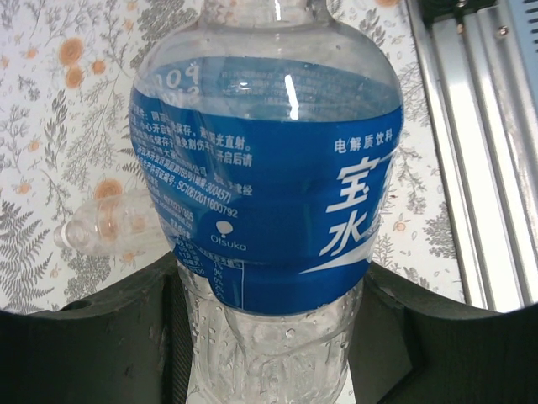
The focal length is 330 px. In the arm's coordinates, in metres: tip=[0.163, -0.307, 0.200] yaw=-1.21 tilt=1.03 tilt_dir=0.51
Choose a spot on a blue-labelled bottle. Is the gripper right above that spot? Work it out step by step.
Blue-labelled bottle: pixel (266, 114)
Going straight down, the gripper lands at: (268, 244)
Offset right in the picture ≈ 0.025 m
Offset up in the picture ≈ 0.020 m
Picture right, in the arm's axes = (cos(yaw), sin(yaw)) = (cos(-1.21), sin(-1.21)) = (0.353, -0.936)
Picture up, in the arm's axes = (-sin(yaw), cos(yaw)) = (0.936, 0.353)
Move = offset right × picture right + offset up × picture up = 0.025 × (0.353, -0.936) + 0.020 × (0.936, 0.353) = (0.028, -0.016) m
Goal = tip + move = (0.163, -0.307) + (0.028, -0.016) = (0.191, -0.323) m
Distance to move = √(0.028² + (-0.016)²) = 0.032 m
Lined up (within 0.02 m)? 0.032 ≥ 0.02, so no
